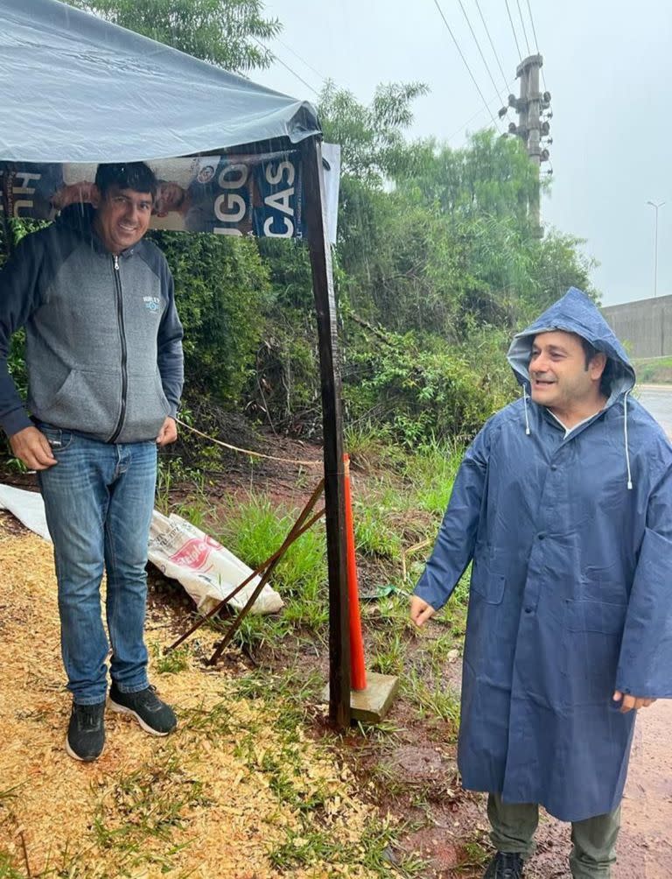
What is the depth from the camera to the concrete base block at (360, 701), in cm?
294.7
